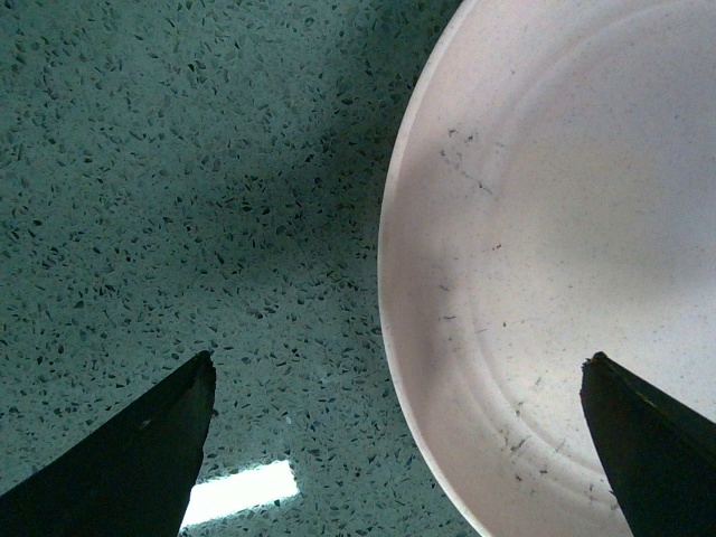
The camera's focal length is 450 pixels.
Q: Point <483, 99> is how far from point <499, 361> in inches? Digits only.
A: 3
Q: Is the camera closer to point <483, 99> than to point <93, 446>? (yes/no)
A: no
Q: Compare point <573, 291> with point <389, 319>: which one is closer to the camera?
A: point <389, 319>
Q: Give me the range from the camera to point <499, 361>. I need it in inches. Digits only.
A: 6
